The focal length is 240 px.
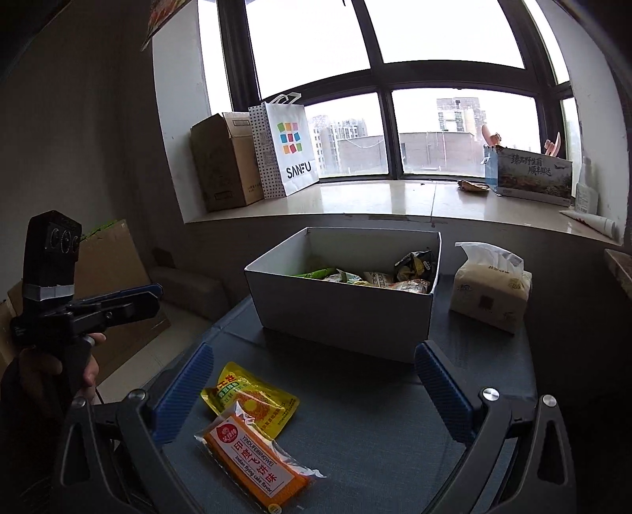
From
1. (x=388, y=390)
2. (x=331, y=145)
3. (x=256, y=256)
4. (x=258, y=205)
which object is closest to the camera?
(x=388, y=390)

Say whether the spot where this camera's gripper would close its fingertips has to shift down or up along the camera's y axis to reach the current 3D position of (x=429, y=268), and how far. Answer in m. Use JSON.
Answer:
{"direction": "up", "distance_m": 0.045}

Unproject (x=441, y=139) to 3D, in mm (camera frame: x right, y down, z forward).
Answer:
(542, -556, 792)

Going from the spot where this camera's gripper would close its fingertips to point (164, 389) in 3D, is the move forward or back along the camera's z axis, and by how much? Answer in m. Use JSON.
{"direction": "back", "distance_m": 0.061}

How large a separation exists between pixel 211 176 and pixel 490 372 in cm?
106.8

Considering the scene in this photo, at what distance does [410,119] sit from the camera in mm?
811

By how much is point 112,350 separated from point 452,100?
5.463 feet

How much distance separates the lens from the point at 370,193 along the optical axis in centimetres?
72.0

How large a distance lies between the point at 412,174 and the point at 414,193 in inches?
14.13

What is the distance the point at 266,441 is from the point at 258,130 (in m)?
0.972

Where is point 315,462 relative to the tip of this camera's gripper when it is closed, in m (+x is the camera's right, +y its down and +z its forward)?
(0.004, 0.169, 0.078)

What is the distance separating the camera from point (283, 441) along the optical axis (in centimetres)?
23.7

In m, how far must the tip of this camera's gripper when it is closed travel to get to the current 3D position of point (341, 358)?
0.236

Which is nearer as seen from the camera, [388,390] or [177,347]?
[388,390]

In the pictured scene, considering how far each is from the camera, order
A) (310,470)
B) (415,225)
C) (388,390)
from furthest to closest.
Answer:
(415,225)
(388,390)
(310,470)

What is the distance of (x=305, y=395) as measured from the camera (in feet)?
0.968

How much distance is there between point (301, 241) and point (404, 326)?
309mm

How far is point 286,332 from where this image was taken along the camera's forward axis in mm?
412

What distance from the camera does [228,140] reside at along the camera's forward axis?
77.3 centimetres

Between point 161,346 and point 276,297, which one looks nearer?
point 276,297

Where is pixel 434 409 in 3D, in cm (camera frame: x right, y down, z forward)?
(14.9, 16.4, 23.2)

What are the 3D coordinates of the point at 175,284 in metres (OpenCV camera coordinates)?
(-0.631, 0.049, 1.011)

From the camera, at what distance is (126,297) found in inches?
5.33

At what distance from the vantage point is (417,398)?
0.835 feet

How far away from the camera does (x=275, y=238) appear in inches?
27.38

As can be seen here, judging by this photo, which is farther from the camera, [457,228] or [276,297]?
[457,228]

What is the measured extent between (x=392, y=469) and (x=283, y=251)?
1.335 feet
